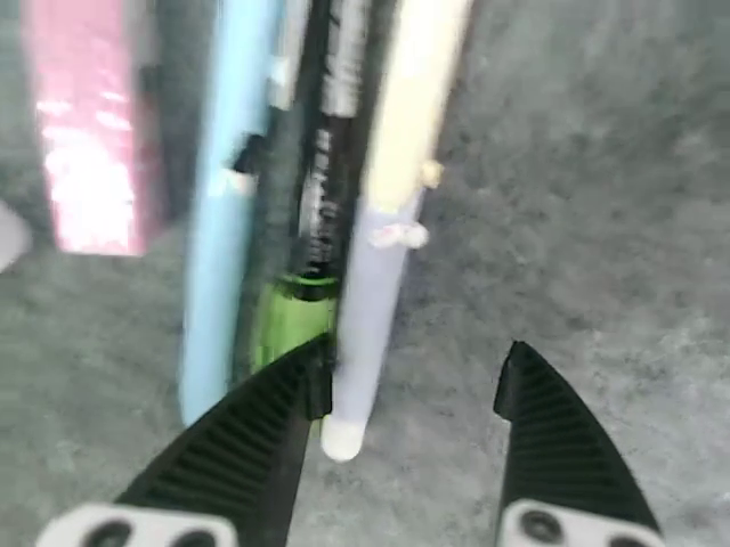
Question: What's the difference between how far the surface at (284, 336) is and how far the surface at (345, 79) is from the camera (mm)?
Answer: 22 millimeters.

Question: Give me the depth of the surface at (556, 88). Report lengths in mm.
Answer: 110 millimeters.

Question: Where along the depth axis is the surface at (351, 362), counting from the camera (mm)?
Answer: 126 millimeters.

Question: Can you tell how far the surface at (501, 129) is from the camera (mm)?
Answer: 113 millimeters.

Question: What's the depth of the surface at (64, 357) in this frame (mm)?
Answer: 133 millimeters.

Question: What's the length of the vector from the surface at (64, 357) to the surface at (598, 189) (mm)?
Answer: 138 millimeters.

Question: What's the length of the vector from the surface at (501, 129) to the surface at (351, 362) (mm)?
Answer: 65 millimeters.

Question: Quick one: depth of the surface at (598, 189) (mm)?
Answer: 118 millimeters.

